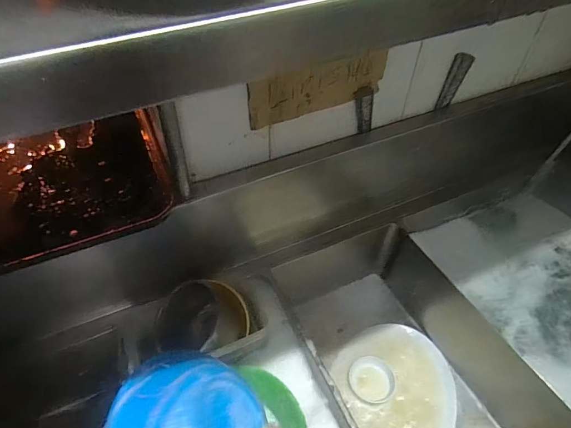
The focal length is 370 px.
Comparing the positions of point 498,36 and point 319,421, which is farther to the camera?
point 498,36

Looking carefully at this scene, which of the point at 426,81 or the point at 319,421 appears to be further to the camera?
the point at 426,81

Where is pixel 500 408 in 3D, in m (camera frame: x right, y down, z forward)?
(0.433, 0.394, 0.786)

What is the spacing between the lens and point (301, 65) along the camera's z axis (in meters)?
0.60

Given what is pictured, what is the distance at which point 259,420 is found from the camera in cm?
44.2

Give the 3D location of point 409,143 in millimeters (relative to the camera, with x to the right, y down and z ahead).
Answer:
(270, -155, 838)

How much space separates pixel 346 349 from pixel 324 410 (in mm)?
275

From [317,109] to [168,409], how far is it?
521mm

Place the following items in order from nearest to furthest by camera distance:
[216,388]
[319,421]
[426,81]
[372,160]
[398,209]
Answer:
[216,388] < [319,421] < [426,81] < [372,160] < [398,209]

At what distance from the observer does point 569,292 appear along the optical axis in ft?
3.03

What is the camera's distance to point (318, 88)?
648mm

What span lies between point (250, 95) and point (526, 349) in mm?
768

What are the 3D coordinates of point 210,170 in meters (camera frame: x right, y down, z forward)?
(-0.135, -0.077, 0.664)

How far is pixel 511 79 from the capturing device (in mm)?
861

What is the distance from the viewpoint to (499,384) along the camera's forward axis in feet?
2.51

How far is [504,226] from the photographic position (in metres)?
0.97

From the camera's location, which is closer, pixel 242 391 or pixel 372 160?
pixel 242 391

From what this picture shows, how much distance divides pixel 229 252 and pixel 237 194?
0.14 meters

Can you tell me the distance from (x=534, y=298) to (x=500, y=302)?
8.6cm

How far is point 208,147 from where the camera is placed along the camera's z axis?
638mm

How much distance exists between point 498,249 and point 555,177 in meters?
0.41

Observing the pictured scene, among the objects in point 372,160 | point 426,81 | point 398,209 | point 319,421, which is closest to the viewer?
point 319,421

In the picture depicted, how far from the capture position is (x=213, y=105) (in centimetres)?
60.4
